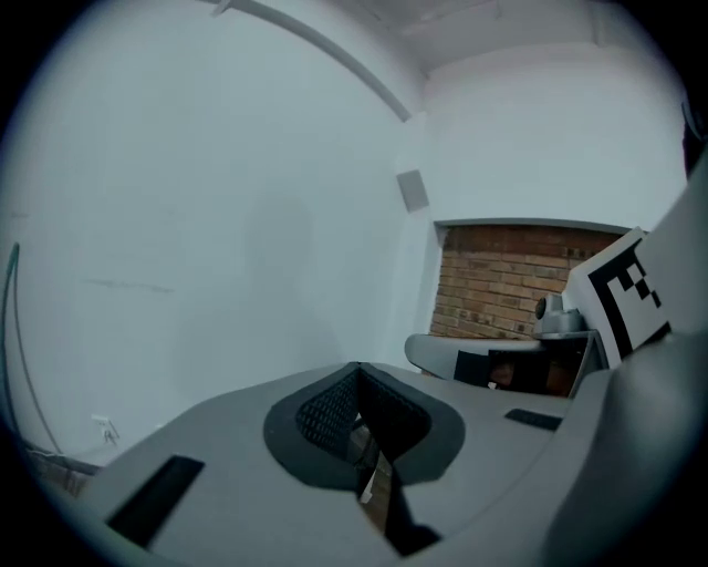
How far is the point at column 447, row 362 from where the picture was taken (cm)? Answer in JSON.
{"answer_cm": 10.1}

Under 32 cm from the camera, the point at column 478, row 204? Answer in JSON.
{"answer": false}

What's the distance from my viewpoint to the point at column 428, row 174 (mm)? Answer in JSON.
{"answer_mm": 811}

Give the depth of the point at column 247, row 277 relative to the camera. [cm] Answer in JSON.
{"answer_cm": 45.3}

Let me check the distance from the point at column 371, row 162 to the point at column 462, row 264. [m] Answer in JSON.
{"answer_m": 0.744}

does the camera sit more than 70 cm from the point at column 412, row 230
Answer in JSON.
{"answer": true}

